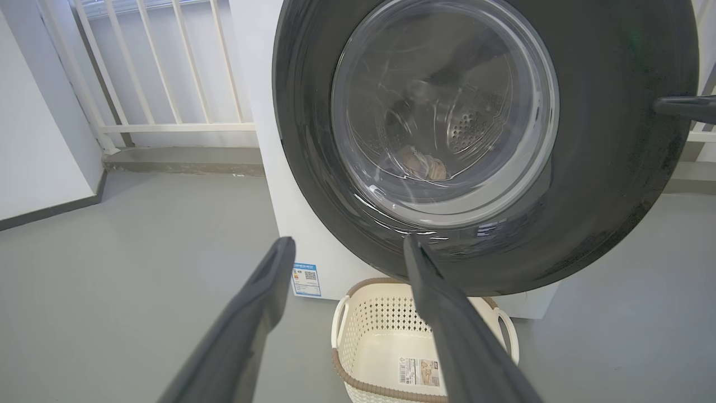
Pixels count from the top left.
(1) When you look at this photo, can you tell me which of the two, the surface at <290, 387> or the surface at <238, 217>, is positioned farther away from the camera that took it? Tell me briefly.
Solution: The surface at <238, 217> is more distant.
(2) what is distance of the basket seen at <358, 335> to the camera
Tell me briefly.
Solution: I'd estimate 21.4 inches.
(3) How much farther from the viewer is the white railing seen at <168, 68> than the surface at <356, 62>? Tell me briefly.
Solution: About 29.0 inches further away.
(4) the depth at the surface at <190, 302>? Tell me briefly.
Solution: Roughly 26.7 inches from the viewpoint.
